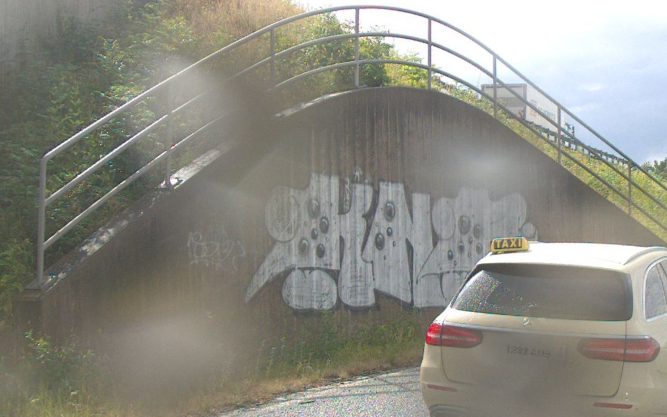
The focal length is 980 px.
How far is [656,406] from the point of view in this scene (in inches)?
234

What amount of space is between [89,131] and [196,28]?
221 inches

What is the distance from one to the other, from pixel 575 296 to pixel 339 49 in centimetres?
998

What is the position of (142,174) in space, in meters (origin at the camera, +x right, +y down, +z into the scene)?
(-2.15, -0.35, 11.37)

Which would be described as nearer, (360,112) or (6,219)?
(6,219)

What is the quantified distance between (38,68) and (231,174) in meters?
5.48

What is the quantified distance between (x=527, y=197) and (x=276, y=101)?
5924 millimetres

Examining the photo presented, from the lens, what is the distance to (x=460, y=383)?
6485 millimetres

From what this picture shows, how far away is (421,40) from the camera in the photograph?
1605 cm

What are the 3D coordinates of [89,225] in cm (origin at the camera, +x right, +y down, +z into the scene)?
(-273, 19, 1140)

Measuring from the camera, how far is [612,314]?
6.12 metres

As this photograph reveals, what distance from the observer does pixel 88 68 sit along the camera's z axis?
16.2 meters

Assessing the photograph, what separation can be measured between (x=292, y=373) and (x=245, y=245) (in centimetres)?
243

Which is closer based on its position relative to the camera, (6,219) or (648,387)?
(648,387)

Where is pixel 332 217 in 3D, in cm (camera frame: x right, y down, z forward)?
(-1, 13, 1395)

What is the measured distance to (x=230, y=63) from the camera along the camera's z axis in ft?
48.3

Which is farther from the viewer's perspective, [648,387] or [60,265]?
[60,265]

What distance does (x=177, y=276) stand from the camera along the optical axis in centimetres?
1147

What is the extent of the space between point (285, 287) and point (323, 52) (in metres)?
4.44

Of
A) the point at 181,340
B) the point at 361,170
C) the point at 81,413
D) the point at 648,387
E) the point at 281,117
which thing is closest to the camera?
the point at 648,387

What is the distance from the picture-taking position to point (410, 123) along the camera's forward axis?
15487 millimetres

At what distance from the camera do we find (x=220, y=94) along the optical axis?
14412mm

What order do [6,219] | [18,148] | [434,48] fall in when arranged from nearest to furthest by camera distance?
[6,219] → [18,148] → [434,48]
